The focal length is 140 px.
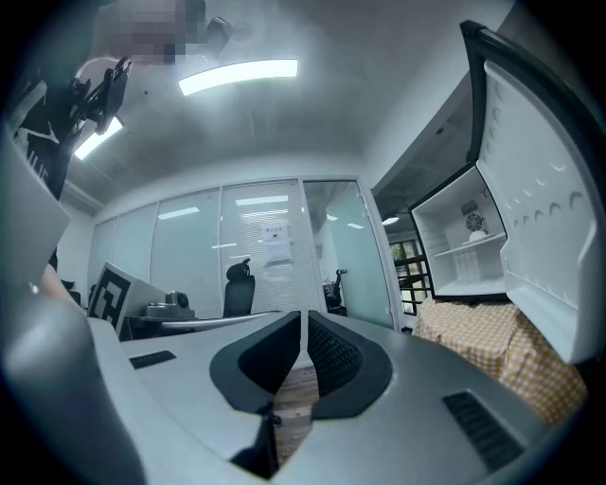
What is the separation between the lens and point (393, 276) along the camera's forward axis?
169.6 centimetres

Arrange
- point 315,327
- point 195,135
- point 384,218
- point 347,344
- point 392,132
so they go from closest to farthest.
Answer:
point 347,344, point 315,327, point 392,132, point 195,135, point 384,218

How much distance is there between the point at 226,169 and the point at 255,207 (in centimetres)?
82.2

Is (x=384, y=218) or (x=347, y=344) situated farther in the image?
(x=384, y=218)

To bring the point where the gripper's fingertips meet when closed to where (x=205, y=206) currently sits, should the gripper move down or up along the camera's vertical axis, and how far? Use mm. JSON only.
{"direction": "up", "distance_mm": 533}

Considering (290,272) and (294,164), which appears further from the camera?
(294,164)

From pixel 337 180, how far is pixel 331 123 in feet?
3.880

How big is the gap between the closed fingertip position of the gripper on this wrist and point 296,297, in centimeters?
156.2

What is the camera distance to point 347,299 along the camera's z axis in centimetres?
246.6

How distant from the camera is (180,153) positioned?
179.1cm

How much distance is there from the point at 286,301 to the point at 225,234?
1.071 metres

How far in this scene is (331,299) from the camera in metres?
2.606

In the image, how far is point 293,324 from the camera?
0.097 metres

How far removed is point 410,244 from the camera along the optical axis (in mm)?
3751

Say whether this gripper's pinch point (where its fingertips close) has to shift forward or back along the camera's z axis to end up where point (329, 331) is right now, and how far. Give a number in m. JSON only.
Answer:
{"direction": "back", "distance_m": 0.032}

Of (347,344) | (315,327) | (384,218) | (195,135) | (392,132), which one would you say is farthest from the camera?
(384,218)

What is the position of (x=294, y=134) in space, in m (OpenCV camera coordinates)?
(-0.160, -1.901, 2.158)

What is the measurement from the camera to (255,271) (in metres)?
1.574

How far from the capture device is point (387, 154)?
1622mm

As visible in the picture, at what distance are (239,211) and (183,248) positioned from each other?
2.767 feet

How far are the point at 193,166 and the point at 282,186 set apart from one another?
1.495 metres

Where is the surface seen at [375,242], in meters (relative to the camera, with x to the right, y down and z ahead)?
(0.996, 0.005, 1.855)

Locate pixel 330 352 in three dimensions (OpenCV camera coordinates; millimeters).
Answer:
(16, 64, 71)

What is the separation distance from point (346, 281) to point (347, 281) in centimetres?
4.9

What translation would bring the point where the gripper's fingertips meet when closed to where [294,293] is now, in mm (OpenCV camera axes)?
(-86, 520, 1465)

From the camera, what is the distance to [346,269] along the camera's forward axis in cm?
245.6

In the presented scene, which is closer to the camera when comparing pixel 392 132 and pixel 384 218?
pixel 392 132
